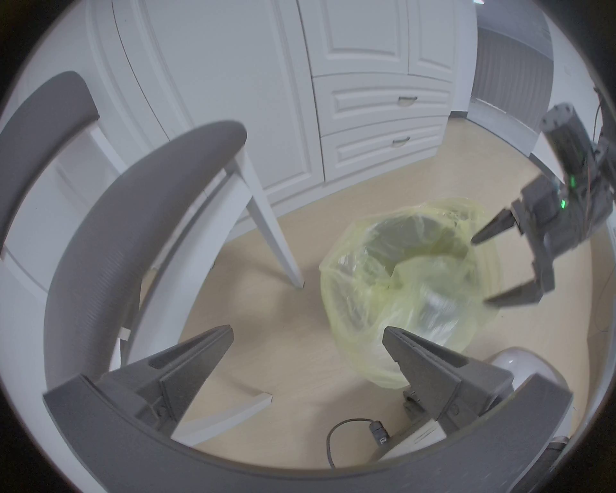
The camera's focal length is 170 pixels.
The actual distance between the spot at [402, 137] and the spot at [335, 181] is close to 37.0 cm.
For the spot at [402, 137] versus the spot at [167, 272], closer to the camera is the spot at [167, 272].
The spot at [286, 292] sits 49.5 cm from the camera.
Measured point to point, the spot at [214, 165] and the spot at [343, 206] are 58.6 cm apart.
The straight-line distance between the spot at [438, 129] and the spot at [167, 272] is 113.6 cm.
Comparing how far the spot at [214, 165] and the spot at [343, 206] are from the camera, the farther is the spot at [343, 206].
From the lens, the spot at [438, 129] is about 61.2 cm away.
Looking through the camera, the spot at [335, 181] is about 64.9 cm away.
